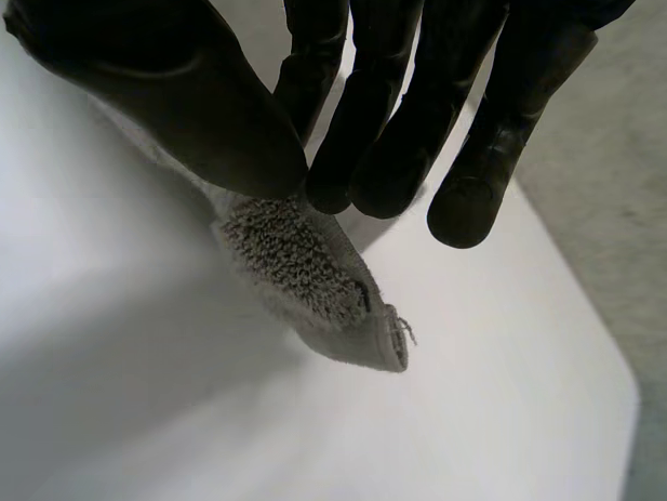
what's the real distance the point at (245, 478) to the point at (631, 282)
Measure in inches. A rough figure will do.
around 25 in

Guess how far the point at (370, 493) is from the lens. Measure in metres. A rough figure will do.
around 0.26 m

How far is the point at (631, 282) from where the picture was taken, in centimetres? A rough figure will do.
around 61 cm

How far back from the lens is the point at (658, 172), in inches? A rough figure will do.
around 22 in

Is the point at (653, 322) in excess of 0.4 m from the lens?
yes

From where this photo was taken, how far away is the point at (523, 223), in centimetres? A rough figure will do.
around 62 cm

